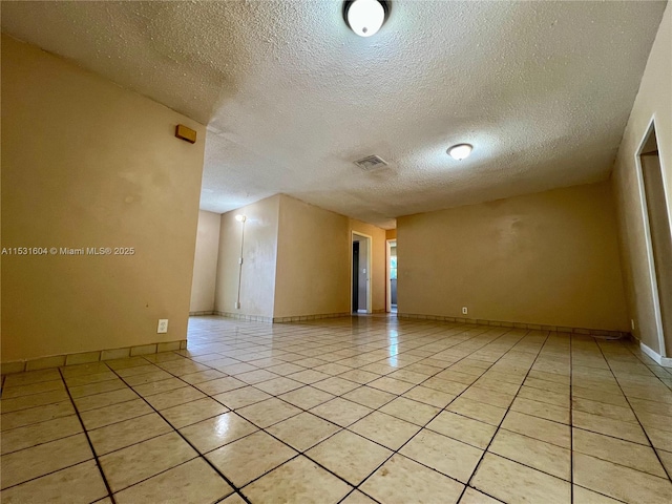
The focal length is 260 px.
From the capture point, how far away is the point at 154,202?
2.51 meters

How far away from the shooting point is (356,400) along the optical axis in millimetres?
1497

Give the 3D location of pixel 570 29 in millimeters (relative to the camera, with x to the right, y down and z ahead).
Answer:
(1561, -1477, 1762)

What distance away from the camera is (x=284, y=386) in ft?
5.53

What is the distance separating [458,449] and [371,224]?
248 inches

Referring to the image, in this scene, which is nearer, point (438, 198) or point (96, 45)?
point (96, 45)

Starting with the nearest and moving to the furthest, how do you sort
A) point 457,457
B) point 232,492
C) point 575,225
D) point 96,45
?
1. point 232,492
2. point 457,457
3. point 96,45
4. point 575,225

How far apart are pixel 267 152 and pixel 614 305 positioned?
5.36 meters

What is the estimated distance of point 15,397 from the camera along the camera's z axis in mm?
1439

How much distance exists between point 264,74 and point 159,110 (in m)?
1.21

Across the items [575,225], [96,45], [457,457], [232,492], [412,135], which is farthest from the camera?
[575,225]

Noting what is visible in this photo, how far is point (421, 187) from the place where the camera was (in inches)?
178

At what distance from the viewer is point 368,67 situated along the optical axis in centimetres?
208

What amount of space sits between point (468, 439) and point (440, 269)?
4783 millimetres

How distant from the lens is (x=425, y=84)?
2.25 meters

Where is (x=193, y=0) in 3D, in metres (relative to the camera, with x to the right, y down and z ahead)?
(-0.87, -1.53, 1.61)

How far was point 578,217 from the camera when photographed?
421 cm

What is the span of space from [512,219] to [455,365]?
147 inches

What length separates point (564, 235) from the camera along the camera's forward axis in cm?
430

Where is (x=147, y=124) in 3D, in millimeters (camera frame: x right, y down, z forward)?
(-1779, -1204, 2500)

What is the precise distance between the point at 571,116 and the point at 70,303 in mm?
4725

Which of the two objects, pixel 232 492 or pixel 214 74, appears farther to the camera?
pixel 214 74

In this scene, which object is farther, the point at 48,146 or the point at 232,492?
the point at 48,146
